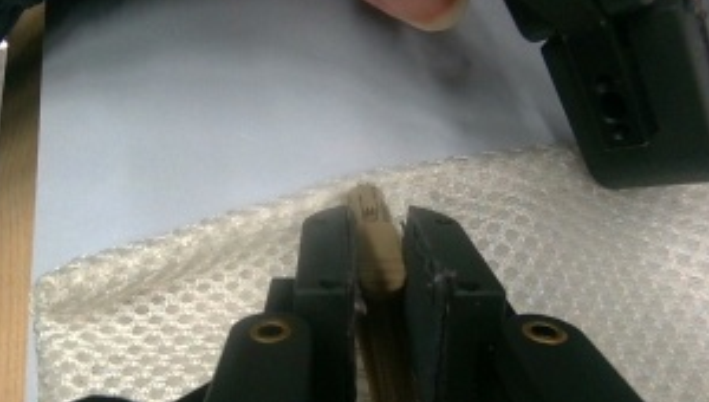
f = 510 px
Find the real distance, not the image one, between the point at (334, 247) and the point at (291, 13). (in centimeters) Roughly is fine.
10 centimeters

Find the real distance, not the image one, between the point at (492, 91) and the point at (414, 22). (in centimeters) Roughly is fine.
5 centimeters

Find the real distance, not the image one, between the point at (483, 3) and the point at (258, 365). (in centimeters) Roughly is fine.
13 centimeters

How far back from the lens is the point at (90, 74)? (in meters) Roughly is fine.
0.15 meters

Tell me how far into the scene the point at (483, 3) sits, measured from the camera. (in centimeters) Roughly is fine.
15 centimeters

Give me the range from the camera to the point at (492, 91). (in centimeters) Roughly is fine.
14 centimeters

